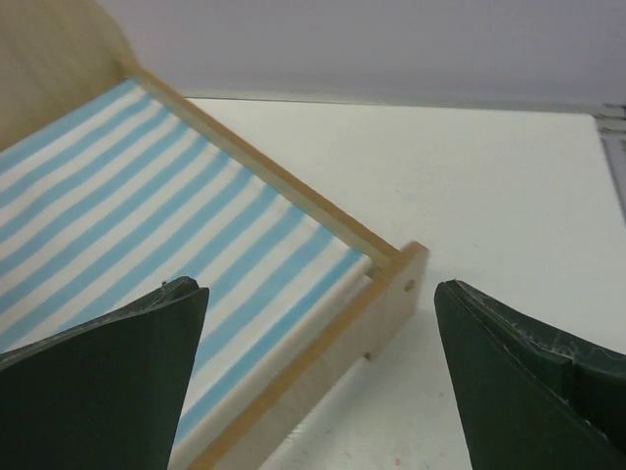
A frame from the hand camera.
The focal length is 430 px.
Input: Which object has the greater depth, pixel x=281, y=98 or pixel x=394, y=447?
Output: Pixel x=281, y=98 is the more distant one.
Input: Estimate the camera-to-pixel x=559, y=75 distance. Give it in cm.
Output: Pixel x=559, y=75 sits about 60.1 cm away.
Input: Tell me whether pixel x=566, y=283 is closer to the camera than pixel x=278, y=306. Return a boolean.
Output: false
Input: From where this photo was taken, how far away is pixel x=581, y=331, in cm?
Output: Roughly 42.8 cm.
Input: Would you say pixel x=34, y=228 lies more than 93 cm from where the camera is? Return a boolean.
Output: false
